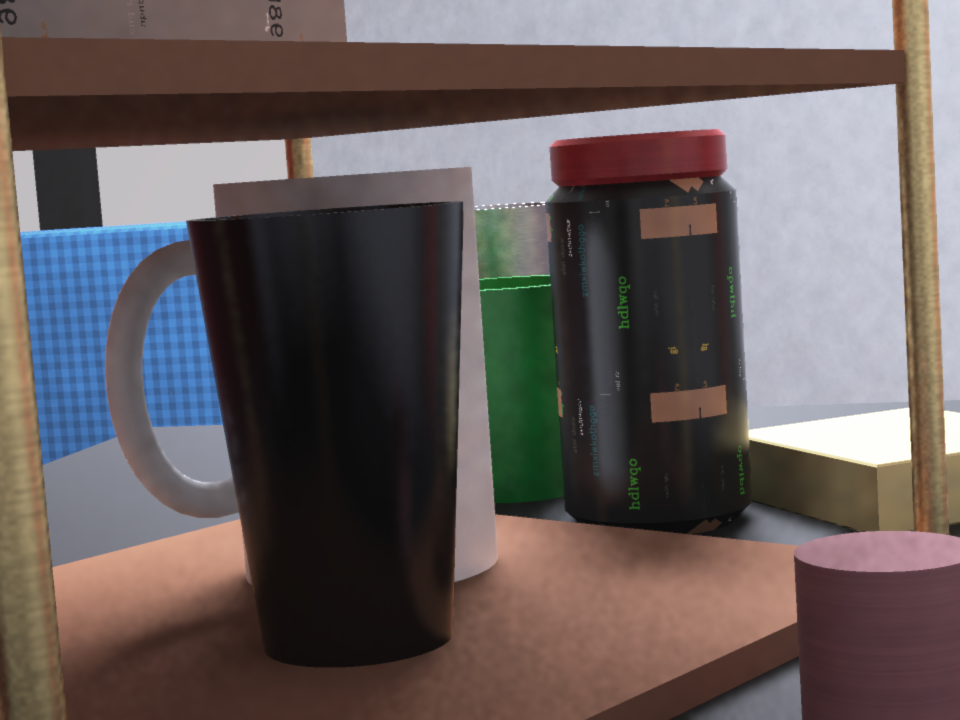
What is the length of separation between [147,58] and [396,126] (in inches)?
10.76

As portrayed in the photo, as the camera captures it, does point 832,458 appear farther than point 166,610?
Yes

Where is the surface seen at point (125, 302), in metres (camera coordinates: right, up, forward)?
(-0.095, 0.015, 0.468)

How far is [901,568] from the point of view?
33.3 cm

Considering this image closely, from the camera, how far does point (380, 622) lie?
0.41 m

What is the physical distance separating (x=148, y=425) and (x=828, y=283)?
14.002 ft

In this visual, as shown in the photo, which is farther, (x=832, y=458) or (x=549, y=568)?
(x=832, y=458)

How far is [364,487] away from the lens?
0.40 meters

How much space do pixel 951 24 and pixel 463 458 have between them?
404.6 cm

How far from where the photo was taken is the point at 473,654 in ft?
1.34

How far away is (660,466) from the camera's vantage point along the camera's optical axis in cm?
55.3

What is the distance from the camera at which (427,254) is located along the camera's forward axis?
398 mm

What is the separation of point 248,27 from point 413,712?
219 millimetres

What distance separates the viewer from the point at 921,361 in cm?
46.2

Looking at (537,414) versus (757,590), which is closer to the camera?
(757,590)

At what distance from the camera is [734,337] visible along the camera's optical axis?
1.845 ft

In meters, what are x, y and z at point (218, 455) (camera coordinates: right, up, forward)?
(-0.119, -0.044, 0.796)
